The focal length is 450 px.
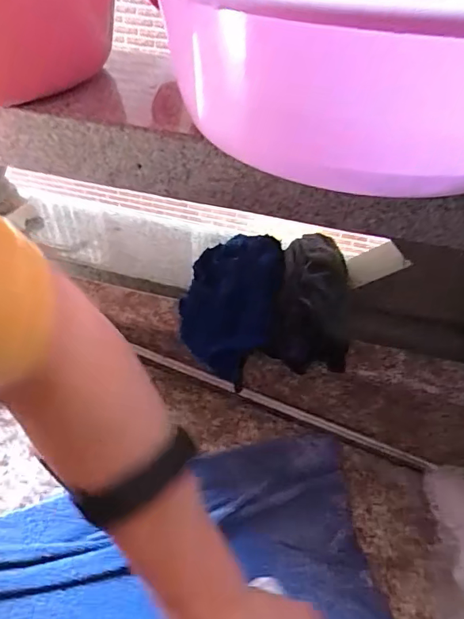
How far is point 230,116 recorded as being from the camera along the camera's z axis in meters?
0.294

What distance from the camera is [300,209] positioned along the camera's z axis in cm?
35.0

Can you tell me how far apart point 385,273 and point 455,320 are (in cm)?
8.6

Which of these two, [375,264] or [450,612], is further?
[375,264]

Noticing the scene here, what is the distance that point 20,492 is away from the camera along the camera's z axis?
355 mm

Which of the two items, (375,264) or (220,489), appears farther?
(375,264)

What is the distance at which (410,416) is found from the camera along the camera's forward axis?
0.436 metres

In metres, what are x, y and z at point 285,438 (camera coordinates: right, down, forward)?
(0.053, 0.129, 0.448)

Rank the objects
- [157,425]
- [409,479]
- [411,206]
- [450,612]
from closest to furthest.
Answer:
[157,425] < [411,206] < [450,612] < [409,479]

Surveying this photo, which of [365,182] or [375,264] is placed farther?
[375,264]

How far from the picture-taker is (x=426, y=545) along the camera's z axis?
411mm

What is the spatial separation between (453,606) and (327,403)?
19.4 centimetres

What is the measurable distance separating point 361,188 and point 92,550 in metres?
0.318

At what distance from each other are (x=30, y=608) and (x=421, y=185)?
14.62 inches

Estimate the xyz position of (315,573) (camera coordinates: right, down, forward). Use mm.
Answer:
(68, 215, 366)

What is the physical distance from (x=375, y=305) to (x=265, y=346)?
0.152m

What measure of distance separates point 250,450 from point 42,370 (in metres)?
0.271

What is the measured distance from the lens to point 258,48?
0.709 ft

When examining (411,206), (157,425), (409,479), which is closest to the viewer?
(157,425)

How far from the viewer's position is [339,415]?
0.460m

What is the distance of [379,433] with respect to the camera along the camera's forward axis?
1.518 feet

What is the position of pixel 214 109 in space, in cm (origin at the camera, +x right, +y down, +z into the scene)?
(-1.2, -13.3, 29.8)

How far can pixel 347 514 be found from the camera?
0.407 m
